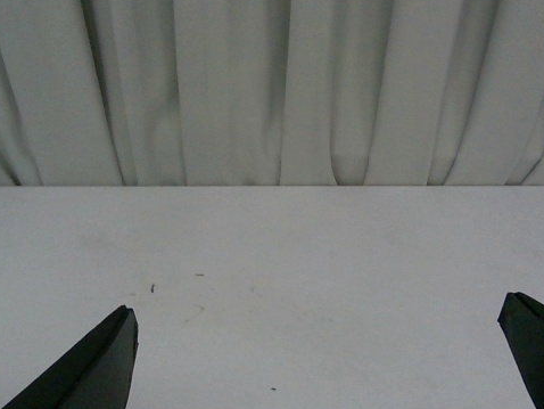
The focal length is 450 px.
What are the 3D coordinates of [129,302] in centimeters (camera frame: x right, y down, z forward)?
(-14.6, 10.0, 46.0)

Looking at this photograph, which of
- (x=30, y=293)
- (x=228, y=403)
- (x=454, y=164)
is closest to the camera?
(x=228, y=403)

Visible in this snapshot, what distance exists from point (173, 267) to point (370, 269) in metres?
0.221

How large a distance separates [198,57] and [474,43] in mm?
335

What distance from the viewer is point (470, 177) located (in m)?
0.651

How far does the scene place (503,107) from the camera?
1.913ft

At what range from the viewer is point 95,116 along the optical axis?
592 mm

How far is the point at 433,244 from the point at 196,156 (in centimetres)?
32.7

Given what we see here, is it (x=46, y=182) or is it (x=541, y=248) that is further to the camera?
(x=46, y=182)

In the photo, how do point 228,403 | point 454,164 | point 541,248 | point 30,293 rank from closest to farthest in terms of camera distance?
point 228,403 → point 30,293 → point 541,248 → point 454,164

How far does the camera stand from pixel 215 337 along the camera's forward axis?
42.0cm

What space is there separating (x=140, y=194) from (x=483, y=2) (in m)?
0.501

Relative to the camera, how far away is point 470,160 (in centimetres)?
63.1

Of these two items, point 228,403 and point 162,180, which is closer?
point 228,403

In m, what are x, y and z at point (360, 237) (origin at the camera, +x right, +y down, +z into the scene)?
(0.109, 0.041, 0.562)

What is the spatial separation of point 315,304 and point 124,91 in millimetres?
352

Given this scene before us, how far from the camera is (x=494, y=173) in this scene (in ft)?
2.115

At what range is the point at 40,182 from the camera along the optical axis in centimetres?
66.3

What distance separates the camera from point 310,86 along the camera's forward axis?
0.564 metres

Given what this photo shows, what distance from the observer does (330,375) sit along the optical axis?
0.383m

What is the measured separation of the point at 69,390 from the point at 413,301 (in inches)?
17.18

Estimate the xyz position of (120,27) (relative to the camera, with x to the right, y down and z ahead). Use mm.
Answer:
(-176, -204, 520)

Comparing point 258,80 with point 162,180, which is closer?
point 258,80
